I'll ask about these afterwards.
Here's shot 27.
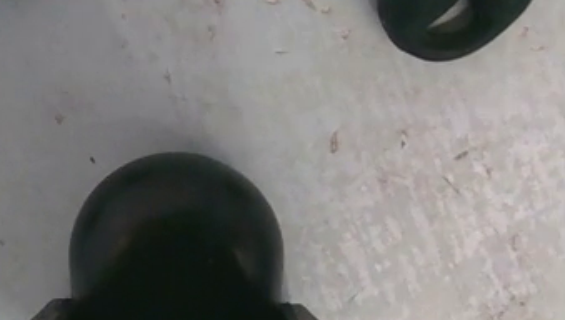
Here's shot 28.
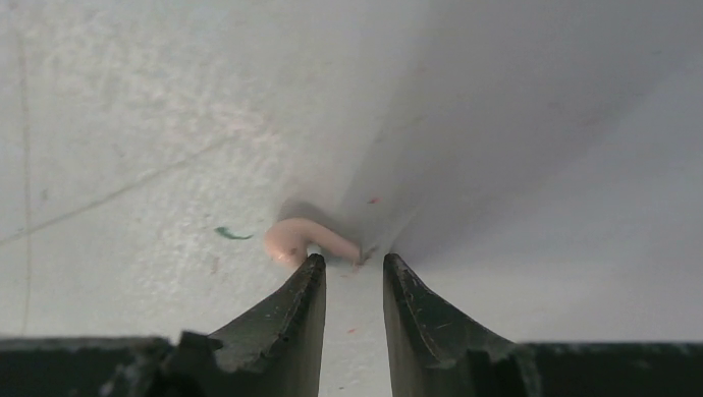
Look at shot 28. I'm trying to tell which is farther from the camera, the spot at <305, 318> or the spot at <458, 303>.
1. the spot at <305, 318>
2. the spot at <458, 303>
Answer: 2. the spot at <458, 303>
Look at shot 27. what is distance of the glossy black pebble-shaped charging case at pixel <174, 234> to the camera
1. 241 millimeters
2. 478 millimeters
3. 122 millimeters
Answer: 3. 122 millimeters
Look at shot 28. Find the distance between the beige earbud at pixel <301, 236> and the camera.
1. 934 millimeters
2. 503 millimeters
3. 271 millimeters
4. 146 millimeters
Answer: 4. 146 millimeters
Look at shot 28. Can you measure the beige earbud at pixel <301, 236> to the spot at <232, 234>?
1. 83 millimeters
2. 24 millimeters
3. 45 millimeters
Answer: 2. 24 millimeters
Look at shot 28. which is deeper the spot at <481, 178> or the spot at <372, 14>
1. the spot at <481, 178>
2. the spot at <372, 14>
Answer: 1. the spot at <481, 178>
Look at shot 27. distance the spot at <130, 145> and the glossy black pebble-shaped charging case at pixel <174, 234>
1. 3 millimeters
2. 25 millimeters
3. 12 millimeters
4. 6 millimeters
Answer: 2. 25 millimeters
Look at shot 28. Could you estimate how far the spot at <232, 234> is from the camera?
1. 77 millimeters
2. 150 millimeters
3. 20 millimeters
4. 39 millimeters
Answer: 2. 150 millimeters
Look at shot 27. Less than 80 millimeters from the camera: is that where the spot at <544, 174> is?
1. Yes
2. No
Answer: 2. No
